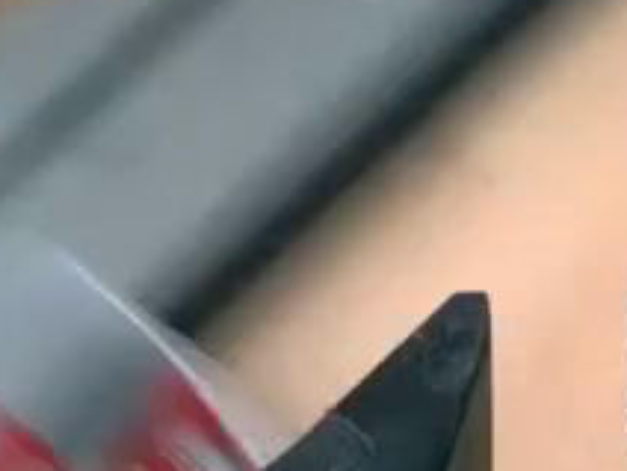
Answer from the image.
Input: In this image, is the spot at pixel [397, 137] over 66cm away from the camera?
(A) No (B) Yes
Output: A
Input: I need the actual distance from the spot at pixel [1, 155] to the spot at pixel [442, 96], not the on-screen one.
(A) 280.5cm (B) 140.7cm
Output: B
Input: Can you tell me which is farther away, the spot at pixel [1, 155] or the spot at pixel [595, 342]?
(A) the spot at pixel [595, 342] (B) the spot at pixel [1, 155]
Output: B
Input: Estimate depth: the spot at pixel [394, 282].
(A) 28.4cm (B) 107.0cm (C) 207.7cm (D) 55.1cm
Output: A
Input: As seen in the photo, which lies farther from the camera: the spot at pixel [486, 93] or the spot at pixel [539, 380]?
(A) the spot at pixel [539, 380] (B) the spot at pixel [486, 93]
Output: B
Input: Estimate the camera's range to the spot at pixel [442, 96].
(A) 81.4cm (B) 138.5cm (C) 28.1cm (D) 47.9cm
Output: C
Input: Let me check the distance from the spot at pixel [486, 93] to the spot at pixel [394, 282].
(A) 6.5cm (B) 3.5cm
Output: A
